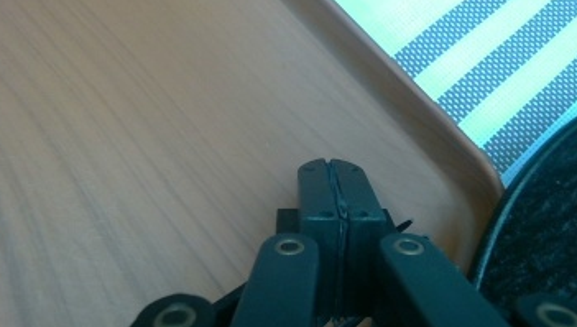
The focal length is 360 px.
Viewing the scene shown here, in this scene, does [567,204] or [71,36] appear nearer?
[567,204]

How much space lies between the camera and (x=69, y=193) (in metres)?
0.11

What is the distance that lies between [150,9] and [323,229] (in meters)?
0.11

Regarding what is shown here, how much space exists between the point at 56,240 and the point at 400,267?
3.97 inches

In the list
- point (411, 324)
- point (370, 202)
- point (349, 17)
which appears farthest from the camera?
point (349, 17)

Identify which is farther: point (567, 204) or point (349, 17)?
point (349, 17)

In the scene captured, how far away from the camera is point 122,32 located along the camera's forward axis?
128 millimetres

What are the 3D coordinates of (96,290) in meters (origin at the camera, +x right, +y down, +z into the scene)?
(-0.056, 0.037, 0.105)

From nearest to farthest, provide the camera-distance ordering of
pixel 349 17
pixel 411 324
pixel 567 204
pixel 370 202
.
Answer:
pixel 411 324
pixel 370 202
pixel 567 204
pixel 349 17

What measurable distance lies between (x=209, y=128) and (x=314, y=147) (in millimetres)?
36

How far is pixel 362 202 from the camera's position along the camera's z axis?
0.08 meters

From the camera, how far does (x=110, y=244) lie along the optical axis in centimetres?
10.9

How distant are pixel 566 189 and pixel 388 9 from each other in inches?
3.47

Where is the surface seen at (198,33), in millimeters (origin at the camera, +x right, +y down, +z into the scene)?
(-32, -47, 129)

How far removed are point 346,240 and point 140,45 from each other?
101 millimetres

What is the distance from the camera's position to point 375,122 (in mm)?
122

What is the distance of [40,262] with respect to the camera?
106 millimetres

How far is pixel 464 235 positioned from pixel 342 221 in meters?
0.06

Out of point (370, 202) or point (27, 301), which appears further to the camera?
point (27, 301)

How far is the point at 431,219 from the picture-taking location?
114 millimetres

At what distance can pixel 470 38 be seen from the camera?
0.445 feet

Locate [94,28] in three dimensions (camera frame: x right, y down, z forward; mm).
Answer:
(-69, -48, 128)

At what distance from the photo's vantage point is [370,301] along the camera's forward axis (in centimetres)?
7.3
